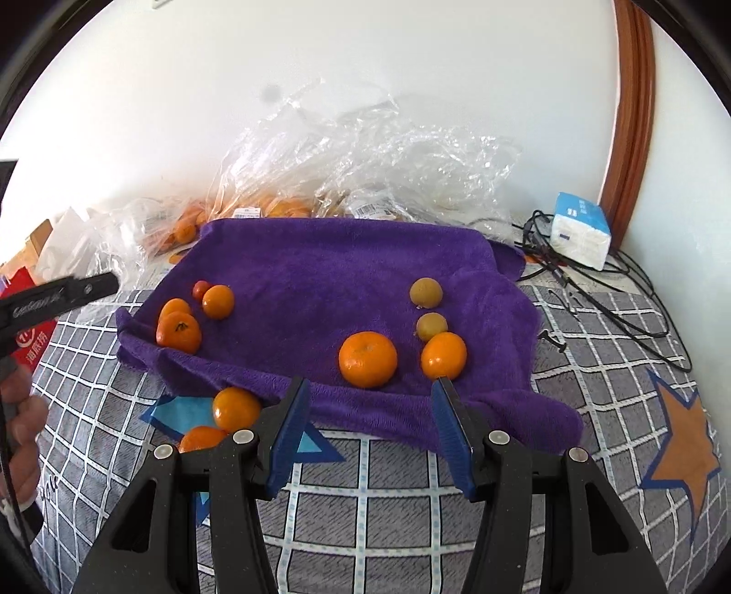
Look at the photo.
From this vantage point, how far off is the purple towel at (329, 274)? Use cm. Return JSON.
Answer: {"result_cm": 28.4}
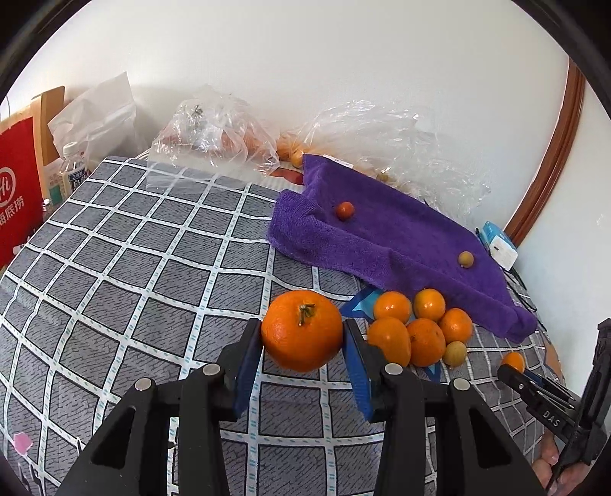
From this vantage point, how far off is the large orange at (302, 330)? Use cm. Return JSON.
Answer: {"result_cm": 10.1}
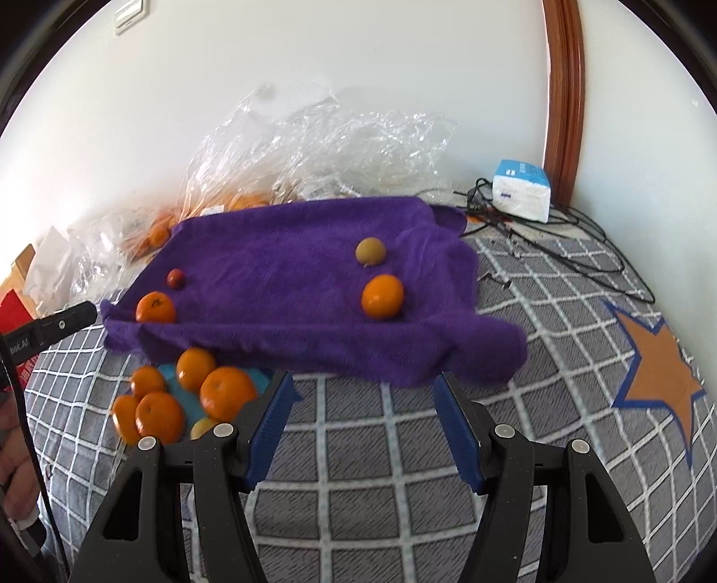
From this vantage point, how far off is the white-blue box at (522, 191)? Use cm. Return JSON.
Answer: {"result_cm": 31.8}
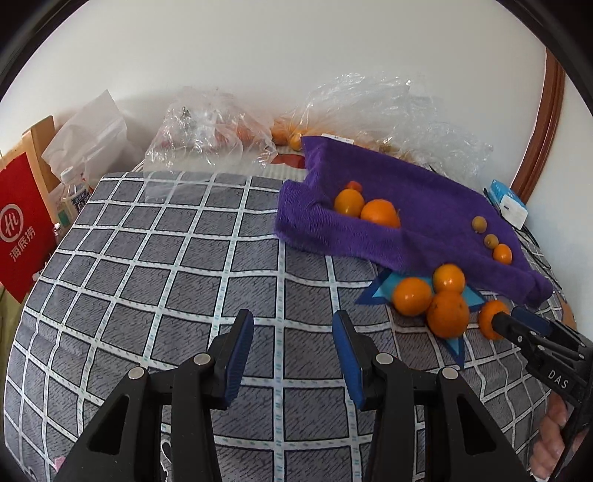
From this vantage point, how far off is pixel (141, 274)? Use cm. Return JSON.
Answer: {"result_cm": 15.3}
